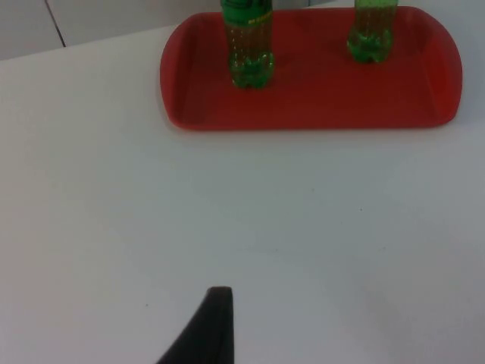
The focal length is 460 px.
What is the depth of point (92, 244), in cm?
47.7
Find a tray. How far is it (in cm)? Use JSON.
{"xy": [304, 98], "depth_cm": 59.7}
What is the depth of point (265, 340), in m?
0.403
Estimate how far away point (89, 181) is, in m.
0.534
